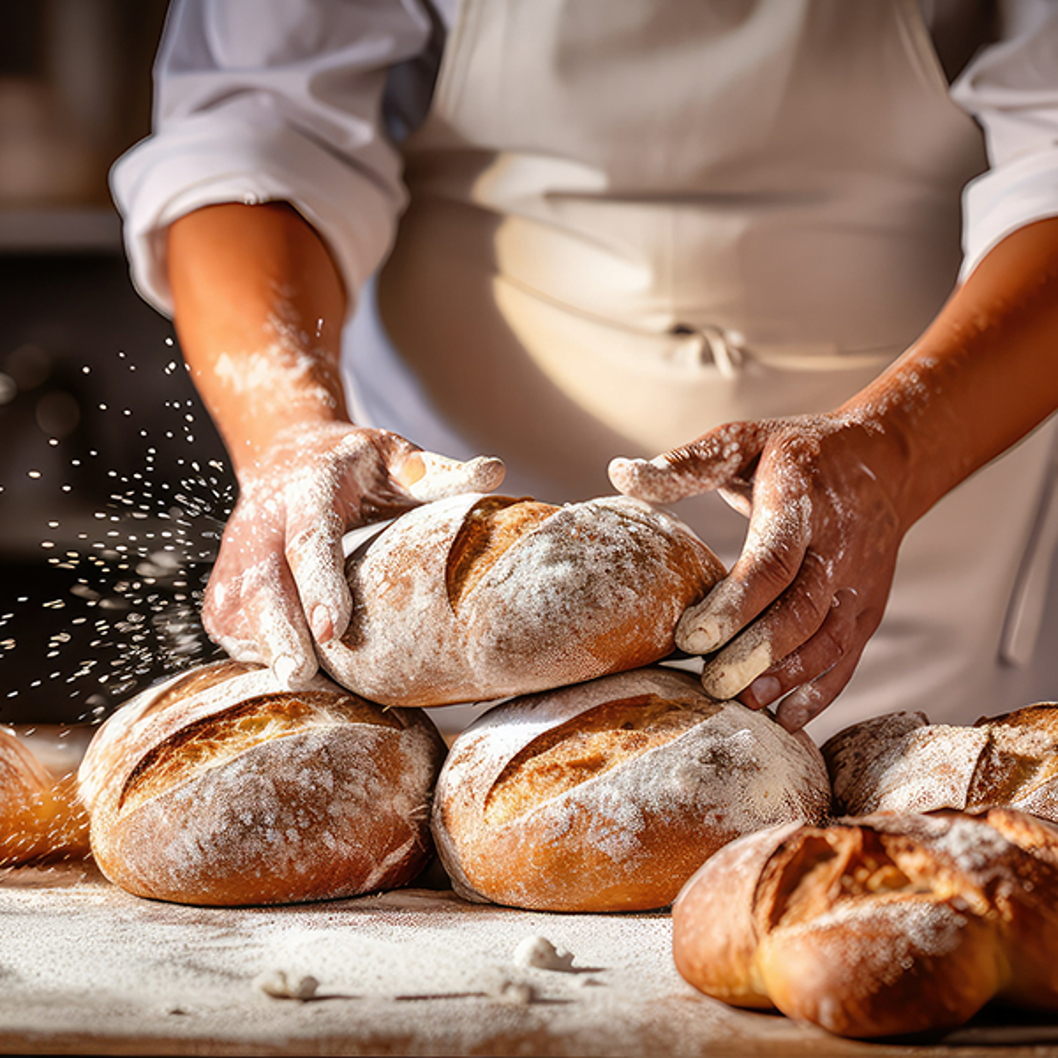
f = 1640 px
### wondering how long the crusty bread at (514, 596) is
About 0.191 meters

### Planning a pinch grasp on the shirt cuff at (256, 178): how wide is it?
About 0.132 meters

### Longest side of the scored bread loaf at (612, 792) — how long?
About 0.179 meters

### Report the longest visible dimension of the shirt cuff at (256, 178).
About 0.187 meters

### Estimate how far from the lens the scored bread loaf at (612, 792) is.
About 0.743 meters

